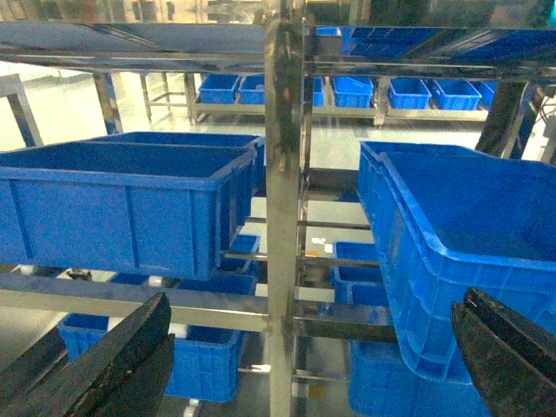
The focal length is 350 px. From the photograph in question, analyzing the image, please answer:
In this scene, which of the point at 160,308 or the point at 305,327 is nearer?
the point at 160,308

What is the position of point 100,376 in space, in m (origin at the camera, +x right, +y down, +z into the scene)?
(-0.036, 0.030, 0.067)

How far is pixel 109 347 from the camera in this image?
74mm

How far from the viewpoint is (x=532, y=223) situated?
687 millimetres

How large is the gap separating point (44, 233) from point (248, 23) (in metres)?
0.48

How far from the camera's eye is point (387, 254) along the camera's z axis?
565 millimetres

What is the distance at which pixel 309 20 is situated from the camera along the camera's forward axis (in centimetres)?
30.9

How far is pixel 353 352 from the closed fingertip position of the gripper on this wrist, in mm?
754

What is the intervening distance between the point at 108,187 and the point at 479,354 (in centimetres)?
52.7

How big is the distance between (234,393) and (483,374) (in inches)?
33.09

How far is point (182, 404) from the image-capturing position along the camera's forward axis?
0.83 m

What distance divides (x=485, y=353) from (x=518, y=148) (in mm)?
1157

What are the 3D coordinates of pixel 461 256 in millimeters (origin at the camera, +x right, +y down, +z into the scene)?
(161, 35, 321)

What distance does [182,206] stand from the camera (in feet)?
1.68

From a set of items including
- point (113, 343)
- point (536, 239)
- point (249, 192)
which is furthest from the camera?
point (249, 192)

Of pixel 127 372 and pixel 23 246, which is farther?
pixel 23 246

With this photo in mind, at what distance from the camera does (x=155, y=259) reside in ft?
1.82

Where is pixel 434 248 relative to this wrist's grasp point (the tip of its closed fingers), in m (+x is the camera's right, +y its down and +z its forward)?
(0.133, 0.007, 0.235)

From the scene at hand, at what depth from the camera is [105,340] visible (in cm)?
7.7

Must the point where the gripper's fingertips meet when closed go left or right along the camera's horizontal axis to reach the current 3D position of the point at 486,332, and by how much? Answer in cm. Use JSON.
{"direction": "right", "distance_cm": 4.2}

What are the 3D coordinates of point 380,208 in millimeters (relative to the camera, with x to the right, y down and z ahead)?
(175, -17, 651)

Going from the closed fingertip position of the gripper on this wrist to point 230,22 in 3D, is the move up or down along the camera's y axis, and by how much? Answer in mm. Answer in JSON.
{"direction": "up", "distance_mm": 202}

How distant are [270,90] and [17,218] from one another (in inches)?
18.76

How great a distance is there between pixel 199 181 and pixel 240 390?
0.65m

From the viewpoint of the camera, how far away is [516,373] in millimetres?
80

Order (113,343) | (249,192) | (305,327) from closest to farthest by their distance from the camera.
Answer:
(113,343) < (305,327) < (249,192)

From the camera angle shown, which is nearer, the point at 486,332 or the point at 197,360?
the point at 486,332
